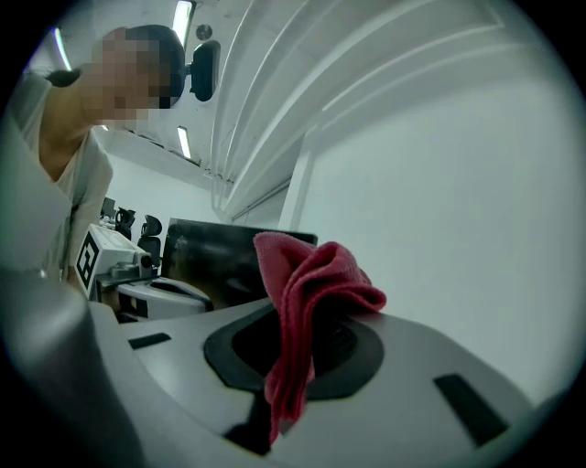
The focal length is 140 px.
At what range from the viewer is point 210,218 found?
350.5 centimetres

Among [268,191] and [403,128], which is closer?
[403,128]

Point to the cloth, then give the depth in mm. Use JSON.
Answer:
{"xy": [308, 303], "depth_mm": 78}

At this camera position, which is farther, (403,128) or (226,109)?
(226,109)

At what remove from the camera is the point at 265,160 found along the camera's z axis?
3.886 feet

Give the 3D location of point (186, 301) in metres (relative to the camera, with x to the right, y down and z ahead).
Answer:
(-0.094, 0.063, 0.095)

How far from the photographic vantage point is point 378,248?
0.221 metres

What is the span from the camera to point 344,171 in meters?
0.341

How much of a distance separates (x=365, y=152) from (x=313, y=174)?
20.2cm

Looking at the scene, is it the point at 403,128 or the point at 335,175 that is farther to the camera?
the point at 335,175

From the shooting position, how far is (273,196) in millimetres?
1306

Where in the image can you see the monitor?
(233,256)

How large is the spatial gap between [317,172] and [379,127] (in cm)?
23.4

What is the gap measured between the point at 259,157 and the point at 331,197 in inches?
42.21

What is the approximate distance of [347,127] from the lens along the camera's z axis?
0.374 meters

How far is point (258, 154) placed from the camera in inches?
43.93

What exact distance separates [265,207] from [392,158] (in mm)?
1286

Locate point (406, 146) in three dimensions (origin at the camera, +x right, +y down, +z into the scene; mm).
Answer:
(226, -166, 205)

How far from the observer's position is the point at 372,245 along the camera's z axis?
233mm
